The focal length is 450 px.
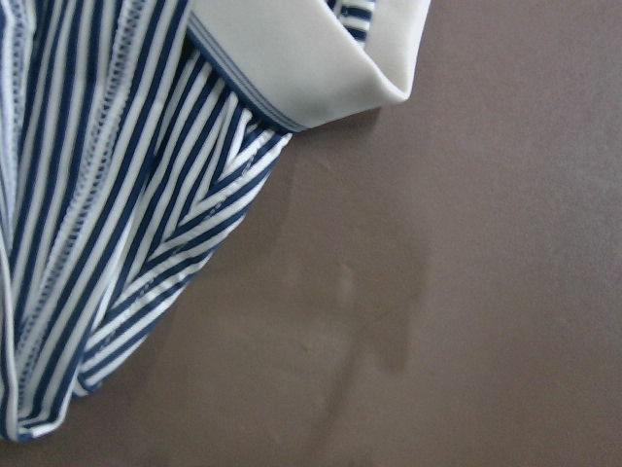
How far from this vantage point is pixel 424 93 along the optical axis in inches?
6.69

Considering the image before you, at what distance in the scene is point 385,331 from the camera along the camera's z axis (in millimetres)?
184

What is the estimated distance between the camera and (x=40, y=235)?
0.149 metres

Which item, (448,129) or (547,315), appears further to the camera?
(547,315)

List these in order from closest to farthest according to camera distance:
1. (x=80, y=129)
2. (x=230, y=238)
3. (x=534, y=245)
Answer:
1. (x=80, y=129)
2. (x=230, y=238)
3. (x=534, y=245)

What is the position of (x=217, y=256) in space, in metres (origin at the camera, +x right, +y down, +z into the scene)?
(-0.035, 0.009, 0.167)

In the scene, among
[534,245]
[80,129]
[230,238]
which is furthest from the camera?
[534,245]

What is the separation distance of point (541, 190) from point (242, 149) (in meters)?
0.123

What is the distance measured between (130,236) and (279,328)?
6.5 cm

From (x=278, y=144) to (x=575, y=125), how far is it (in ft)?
0.402

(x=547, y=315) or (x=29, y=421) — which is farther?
(x=547, y=315)

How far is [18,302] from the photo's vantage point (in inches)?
5.89

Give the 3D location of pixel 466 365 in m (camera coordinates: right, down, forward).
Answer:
(0.066, 0.057, 0.193)

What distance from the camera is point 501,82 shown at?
0.572ft

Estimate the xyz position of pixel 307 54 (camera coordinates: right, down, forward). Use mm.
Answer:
(-1, -56, 143)

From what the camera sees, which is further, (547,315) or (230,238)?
(547,315)

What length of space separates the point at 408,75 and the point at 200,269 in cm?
10.1

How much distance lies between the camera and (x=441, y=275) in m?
0.184

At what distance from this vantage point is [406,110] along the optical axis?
17.0 cm

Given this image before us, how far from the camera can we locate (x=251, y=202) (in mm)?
155

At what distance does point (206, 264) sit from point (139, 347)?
0.040 meters

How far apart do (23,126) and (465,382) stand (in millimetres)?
193

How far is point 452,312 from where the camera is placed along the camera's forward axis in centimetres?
18.8
